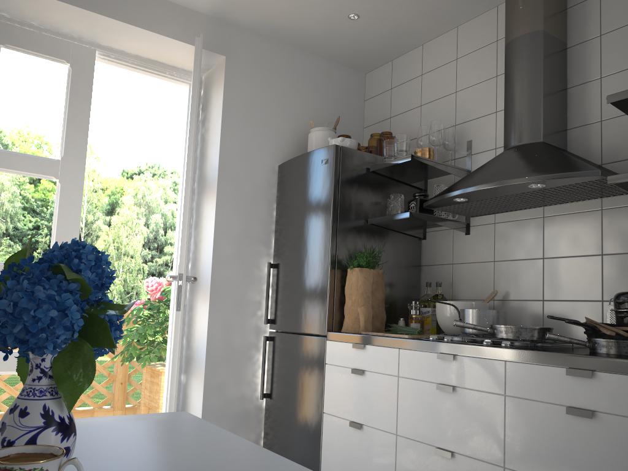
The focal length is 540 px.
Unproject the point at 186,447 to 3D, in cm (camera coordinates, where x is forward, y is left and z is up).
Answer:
(102, 24, -36)

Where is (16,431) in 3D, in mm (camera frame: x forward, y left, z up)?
(752, 411, -242)

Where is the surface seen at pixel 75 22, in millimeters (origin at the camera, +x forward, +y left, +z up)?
(2825, 1242, 1218)

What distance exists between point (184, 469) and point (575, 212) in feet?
6.89

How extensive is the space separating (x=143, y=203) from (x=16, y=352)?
9528 millimetres

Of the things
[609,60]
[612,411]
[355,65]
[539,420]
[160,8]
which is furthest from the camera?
[355,65]

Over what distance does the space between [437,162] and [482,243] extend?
18.7 inches

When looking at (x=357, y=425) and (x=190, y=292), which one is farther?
(x=190, y=292)

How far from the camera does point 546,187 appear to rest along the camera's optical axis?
2.15 metres

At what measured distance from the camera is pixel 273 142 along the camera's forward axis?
3276 mm

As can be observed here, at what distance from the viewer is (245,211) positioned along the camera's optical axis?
314 cm

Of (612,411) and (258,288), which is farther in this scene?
(258,288)

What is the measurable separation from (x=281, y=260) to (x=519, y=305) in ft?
4.22

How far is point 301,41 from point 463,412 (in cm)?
240

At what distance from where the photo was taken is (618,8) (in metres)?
2.32

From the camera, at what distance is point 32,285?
73 centimetres

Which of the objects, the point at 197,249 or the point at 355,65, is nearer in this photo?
the point at 197,249

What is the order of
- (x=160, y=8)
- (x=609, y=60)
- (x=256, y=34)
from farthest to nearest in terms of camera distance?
1. (x=256, y=34)
2. (x=160, y=8)
3. (x=609, y=60)

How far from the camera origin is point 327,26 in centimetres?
314

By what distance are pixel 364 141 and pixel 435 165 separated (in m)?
1.01

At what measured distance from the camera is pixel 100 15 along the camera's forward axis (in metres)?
2.75

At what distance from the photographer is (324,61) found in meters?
3.54

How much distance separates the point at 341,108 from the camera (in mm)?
3594
